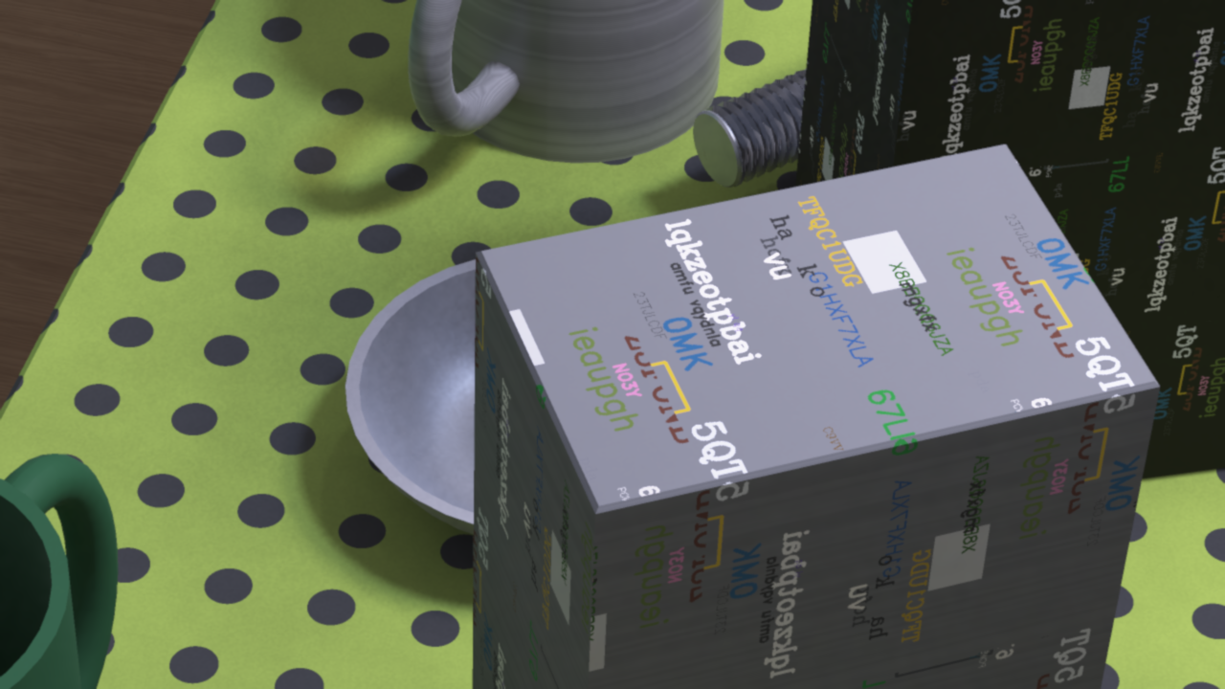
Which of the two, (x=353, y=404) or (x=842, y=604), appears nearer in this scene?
(x=842, y=604)

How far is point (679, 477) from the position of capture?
562mm

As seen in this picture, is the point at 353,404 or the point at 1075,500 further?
the point at 353,404

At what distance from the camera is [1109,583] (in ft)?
2.015

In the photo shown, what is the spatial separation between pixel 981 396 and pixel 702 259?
0.055 m

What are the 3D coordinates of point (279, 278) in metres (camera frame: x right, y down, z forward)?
(-0.078, -0.015, 0.826)

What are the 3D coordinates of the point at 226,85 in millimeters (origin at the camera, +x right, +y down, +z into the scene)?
(-96, -64, 877)

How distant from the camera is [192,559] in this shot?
761 millimetres

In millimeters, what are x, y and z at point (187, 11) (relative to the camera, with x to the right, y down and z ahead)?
(-262, -205, 2169)

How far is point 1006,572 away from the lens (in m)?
0.602

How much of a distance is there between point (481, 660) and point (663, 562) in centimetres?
10.3

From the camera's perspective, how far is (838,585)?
589 millimetres

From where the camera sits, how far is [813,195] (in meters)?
0.612

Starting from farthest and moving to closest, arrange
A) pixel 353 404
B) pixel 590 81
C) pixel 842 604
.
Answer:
pixel 590 81
pixel 353 404
pixel 842 604

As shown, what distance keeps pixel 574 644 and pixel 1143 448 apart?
0.331ft

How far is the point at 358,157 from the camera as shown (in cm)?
85.9

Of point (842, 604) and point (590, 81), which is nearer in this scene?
point (842, 604)

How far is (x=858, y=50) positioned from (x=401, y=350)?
0.436ft

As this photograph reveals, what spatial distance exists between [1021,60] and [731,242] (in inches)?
4.50

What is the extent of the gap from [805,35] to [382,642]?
0.755 feet

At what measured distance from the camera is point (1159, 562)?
0.770 meters

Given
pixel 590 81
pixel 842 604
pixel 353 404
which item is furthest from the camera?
pixel 590 81

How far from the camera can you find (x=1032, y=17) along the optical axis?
26.97 inches
